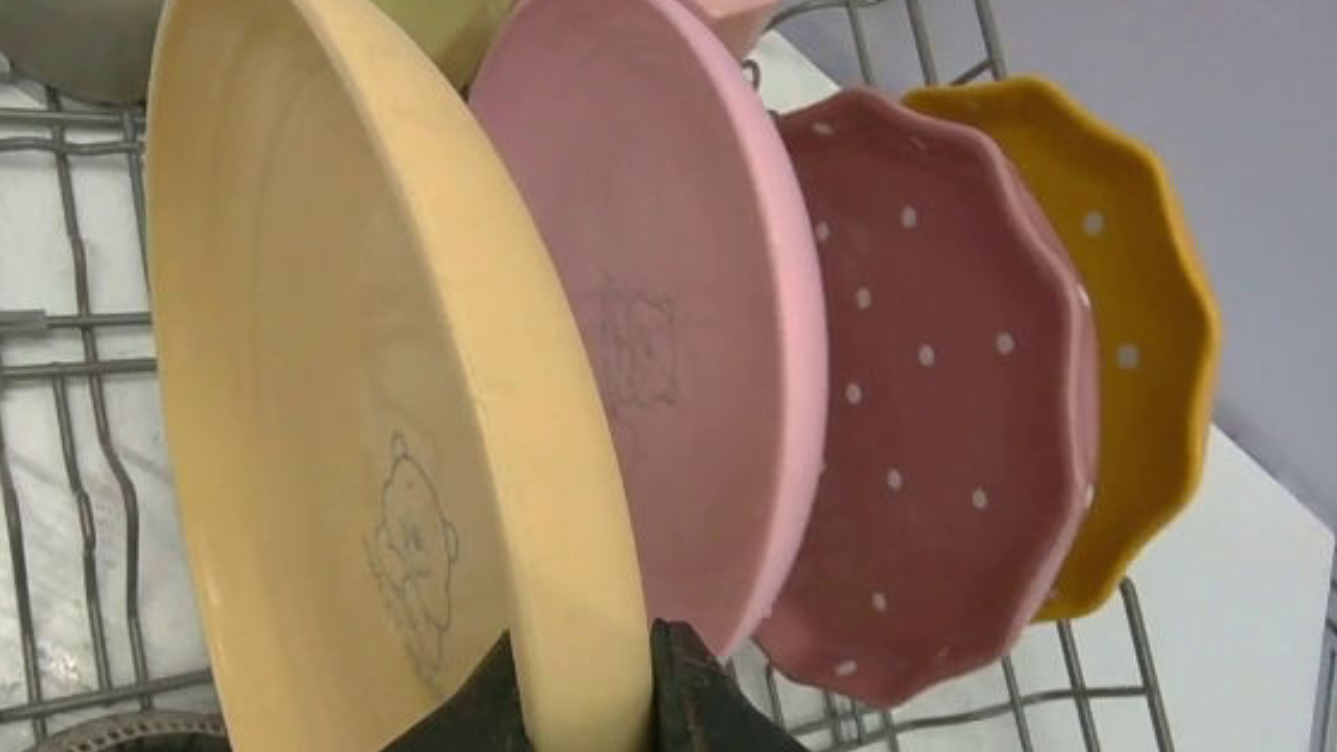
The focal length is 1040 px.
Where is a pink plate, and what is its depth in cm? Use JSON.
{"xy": [962, 420], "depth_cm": 30.2}
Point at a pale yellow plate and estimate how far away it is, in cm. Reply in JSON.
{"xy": [391, 449], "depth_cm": 19.5}
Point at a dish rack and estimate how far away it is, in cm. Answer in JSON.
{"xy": [32, 372], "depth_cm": 31.1}
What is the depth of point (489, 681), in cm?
11.1
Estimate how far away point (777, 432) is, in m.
0.218
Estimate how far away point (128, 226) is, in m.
0.337
